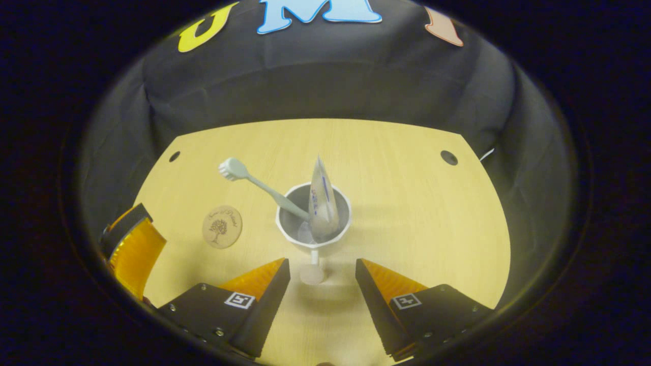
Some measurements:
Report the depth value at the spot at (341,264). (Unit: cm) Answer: 20.2 cm
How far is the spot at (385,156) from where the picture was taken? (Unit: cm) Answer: 32.4 cm
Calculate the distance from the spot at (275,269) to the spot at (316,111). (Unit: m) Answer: 0.483 m
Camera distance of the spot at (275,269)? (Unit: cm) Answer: 11.7 cm
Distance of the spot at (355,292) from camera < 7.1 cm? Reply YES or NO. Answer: NO
